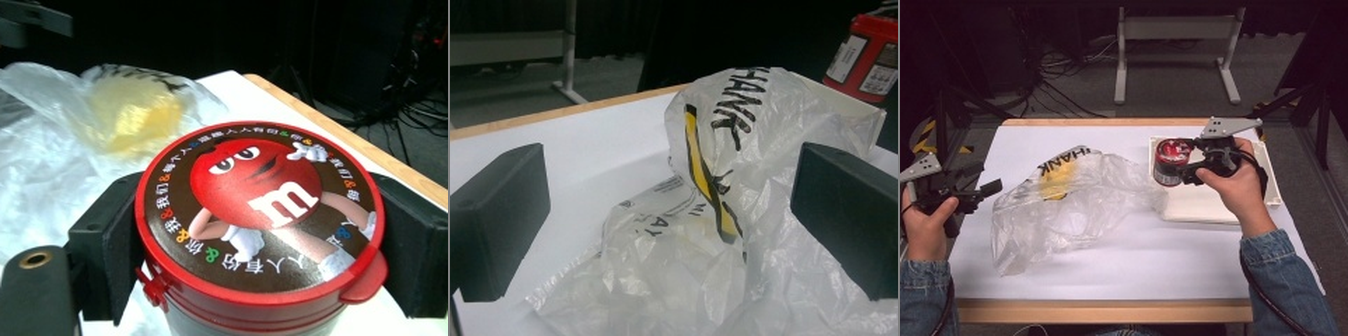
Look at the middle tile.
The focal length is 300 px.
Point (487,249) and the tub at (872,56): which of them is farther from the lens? tub at (872,56)
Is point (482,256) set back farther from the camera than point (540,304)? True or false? False.
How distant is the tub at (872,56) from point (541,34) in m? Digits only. 1.760
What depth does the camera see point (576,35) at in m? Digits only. 2.334
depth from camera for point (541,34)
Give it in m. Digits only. 1.656
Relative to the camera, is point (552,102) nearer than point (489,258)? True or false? False.
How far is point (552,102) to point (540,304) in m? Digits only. 1.798
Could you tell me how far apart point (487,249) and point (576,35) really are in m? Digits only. 2.609
